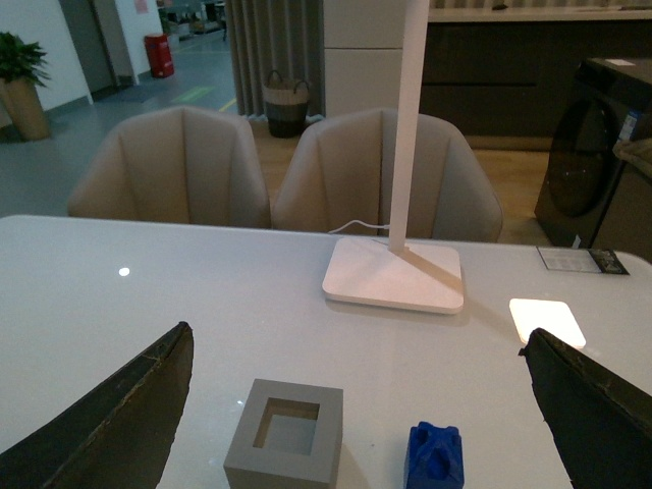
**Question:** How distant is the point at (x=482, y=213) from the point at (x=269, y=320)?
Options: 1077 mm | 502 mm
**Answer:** 502 mm

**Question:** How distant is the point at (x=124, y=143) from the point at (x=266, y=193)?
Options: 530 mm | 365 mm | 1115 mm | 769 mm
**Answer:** 365 mm

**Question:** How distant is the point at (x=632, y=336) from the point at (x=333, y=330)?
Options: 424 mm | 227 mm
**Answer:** 424 mm

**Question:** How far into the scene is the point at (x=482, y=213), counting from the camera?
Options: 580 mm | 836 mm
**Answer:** 836 mm

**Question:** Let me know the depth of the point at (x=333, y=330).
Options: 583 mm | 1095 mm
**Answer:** 583 mm

